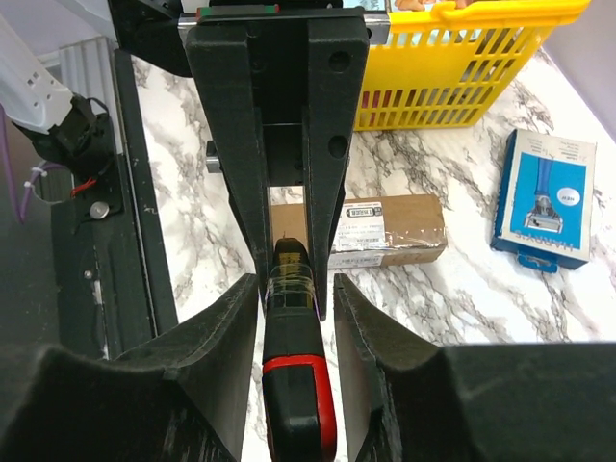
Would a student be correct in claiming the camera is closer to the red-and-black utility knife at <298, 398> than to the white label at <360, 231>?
yes
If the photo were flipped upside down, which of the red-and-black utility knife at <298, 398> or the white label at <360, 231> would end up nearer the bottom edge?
the white label
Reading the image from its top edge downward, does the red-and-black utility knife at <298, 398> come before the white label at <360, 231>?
no
